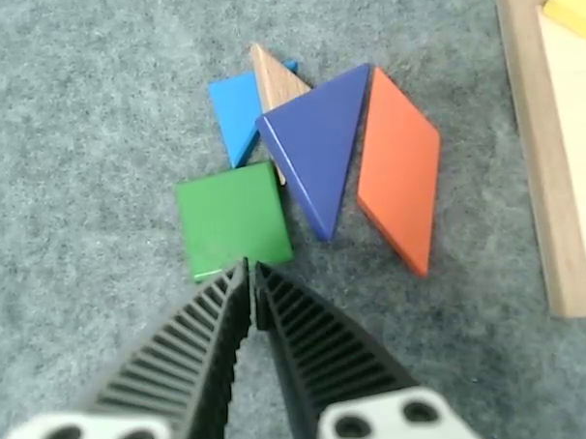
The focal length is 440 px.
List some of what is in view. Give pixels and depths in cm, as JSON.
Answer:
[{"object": "orange parallelogram", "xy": [400, 167], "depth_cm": 14.5}, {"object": "green square", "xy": [232, 217], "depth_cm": 14.1}, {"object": "dark blue triangle", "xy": [319, 145], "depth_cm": 14.4}]

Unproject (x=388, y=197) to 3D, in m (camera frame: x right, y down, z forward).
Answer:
(0.031, -0.007, 0.143)

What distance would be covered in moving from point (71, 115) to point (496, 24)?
0.545ft

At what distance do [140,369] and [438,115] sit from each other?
128 mm

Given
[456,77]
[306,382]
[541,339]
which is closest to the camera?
[306,382]

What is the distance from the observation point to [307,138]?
0.469 ft

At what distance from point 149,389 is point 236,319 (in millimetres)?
33

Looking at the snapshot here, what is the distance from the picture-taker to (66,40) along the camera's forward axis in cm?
18.2

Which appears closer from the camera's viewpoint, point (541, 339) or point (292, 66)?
point (541, 339)

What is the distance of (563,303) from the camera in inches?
5.40

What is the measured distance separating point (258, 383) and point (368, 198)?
7.1 centimetres

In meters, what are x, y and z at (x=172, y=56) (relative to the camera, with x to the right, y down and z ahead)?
(-0.048, -0.065, 0.175)

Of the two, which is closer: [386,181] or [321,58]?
[386,181]

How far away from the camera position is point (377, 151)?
14.6 cm

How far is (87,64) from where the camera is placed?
178 mm

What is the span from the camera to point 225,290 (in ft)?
0.385

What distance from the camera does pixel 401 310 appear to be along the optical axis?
144 millimetres

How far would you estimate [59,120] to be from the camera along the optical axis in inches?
6.84
